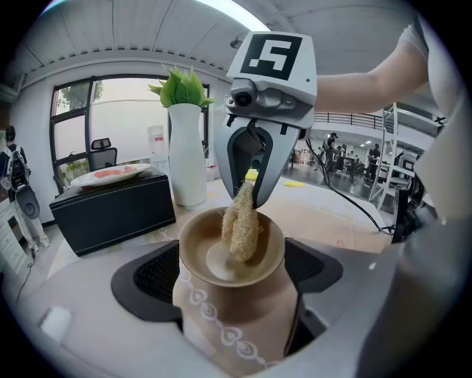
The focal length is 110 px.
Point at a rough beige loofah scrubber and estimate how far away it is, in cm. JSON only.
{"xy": [240, 227], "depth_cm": 12.3}
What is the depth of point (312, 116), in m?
0.103
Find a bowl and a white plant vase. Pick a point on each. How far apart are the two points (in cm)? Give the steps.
Bowl: at (209, 259), depth ≈ 12.8 cm
White plant vase: at (187, 168), depth ≈ 23.7 cm
Difference across the image ≈ 15.2 cm
Depth difference = 23.7 − 12.8 = 10.9 cm
Straight-line distance = √(difference across the image² + depth difference²) = √(15.2² + 10.9²) = 18.7 cm
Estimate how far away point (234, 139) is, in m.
0.137
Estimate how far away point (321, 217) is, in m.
0.226
